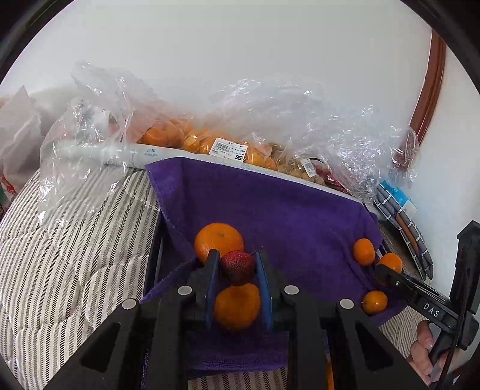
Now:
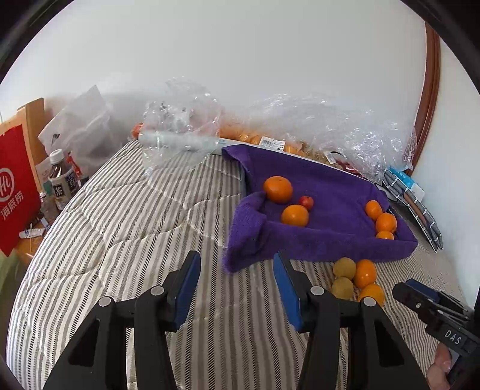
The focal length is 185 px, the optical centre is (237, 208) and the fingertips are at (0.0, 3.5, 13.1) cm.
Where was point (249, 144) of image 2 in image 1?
[189, 155]
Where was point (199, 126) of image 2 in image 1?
[114, 134]
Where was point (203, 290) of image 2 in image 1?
out of view
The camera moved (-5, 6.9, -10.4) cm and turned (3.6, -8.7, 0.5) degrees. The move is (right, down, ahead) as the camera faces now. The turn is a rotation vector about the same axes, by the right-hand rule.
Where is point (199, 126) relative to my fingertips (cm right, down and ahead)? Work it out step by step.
Match in image 1: (114, 134)
Lens distortion: too large to triangulate
Depth ≈ 29.0 cm
Right of the camera ≈ -6.5 cm
Down from the camera ≈ -14.0 cm
From the fingertips = (right, down, depth) − fingertips = (-6.5, -14.0, 29.0) − (0.0, 3.5, 13.1) = (-6.5, -17.5, 15.9) cm
Between the fingers? no
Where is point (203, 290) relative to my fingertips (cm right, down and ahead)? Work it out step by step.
Match in image 1: out of view, so can't triangulate
Depth ≈ 14.4 cm
Right of the camera ≈ -2.8 cm
Down from the camera ≈ 7.0 cm
From the fingertips = (right, down, depth) − fingertips = (-2.8, 7.0, 14.4) − (0.0, 3.5, 13.1) = (-2.8, 3.5, 1.3) cm
Between the fingers? no
